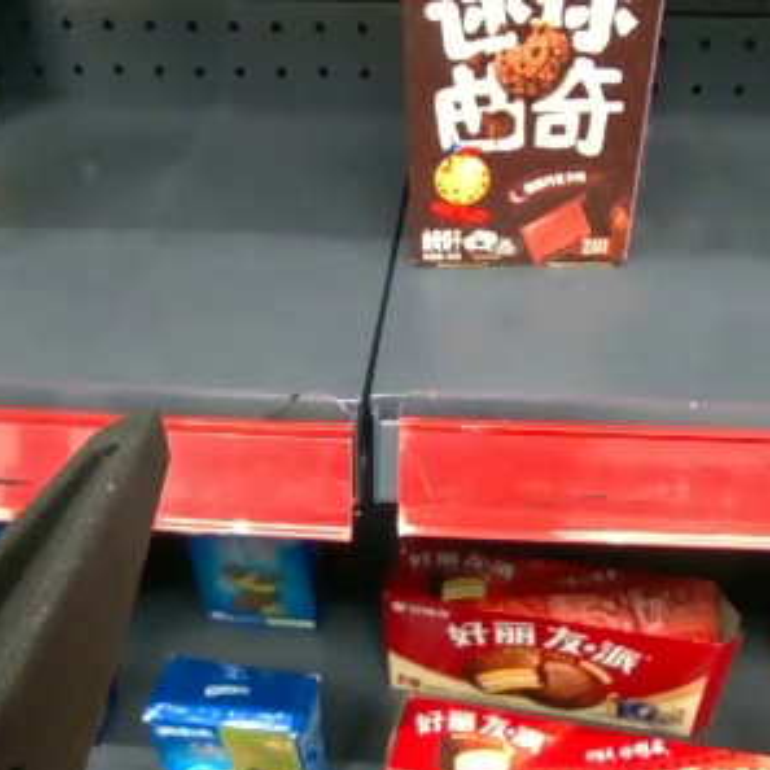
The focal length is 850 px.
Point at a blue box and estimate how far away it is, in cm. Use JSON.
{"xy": [252, 571], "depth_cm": 65.9}
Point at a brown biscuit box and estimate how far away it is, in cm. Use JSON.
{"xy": [530, 73], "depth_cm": 28.8}
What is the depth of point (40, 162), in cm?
42.1
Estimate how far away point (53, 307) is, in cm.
31.8
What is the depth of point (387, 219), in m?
0.375
